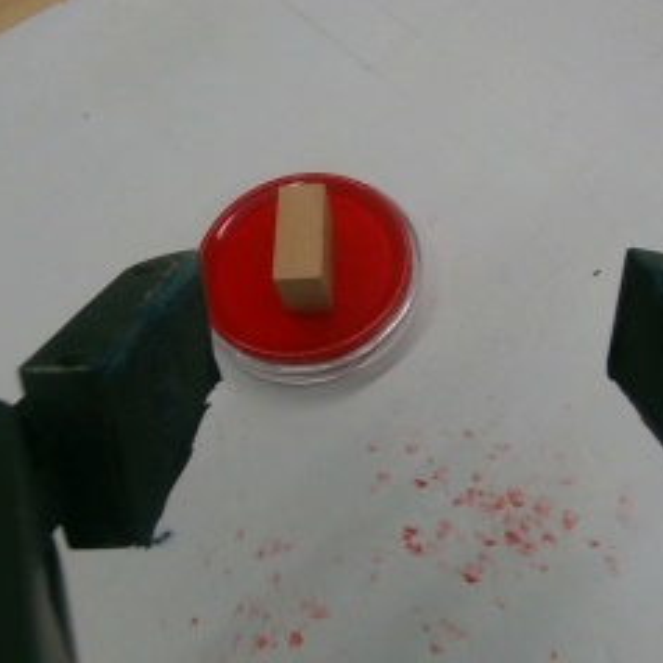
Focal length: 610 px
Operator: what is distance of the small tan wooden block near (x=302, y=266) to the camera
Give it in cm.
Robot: It's 18.0 cm away.
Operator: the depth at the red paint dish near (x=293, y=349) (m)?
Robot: Maybe 0.194 m.
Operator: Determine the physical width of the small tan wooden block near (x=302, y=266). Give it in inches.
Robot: It measures about 0.6 in.
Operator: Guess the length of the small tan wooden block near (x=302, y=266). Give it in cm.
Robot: close to 4.0 cm
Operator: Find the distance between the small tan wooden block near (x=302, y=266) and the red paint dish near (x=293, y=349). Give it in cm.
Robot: Close to 2.9 cm.
